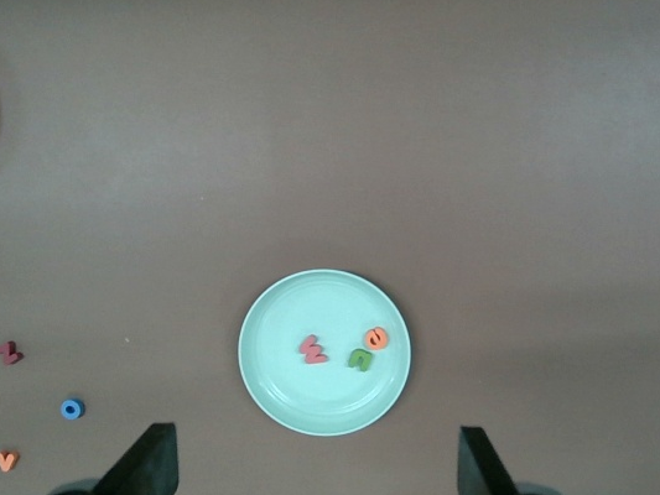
Question: Q: how far are the fingertips from the green plate located at (280, 391)?
(1) 1.055 metres
(2) 1.654 metres
(3) 0.673 metres
(4) 0.429 metres
Answer: 4

